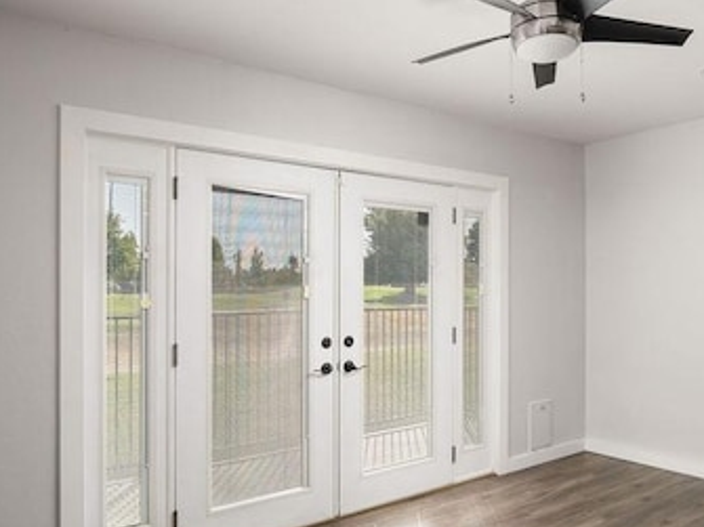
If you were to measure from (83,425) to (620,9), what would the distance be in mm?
3089

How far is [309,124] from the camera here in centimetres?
346

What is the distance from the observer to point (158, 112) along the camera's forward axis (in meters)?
3.02

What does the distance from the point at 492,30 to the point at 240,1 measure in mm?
1165

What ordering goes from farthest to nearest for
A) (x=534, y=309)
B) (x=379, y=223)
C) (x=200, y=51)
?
1. (x=534, y=309)
2. (x=379, y=223)
3. (x=200, y=51)

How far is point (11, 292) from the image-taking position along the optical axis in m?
2.65

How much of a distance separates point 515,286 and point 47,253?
3.08 meters

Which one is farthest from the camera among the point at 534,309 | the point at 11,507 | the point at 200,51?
the point at 534,309

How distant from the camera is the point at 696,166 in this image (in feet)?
13.5

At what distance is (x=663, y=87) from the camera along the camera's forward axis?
344cm

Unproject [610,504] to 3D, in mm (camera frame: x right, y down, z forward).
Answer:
(1674, 1561, 3470)

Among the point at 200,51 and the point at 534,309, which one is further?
the point at 534,309

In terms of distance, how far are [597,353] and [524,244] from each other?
1.22 meters

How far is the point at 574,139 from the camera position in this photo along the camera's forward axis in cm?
469

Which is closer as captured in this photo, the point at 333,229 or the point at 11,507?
the point at 11,507

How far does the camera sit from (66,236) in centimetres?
276

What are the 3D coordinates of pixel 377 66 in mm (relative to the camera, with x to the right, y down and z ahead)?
(157, -1075, 3220)

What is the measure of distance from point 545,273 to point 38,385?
351cm

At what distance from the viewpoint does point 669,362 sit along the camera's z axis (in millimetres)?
4198

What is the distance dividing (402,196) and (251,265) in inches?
44.8

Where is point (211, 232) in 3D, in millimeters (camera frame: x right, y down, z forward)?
(-730, -158, 3165)

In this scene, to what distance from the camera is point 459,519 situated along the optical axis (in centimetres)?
336
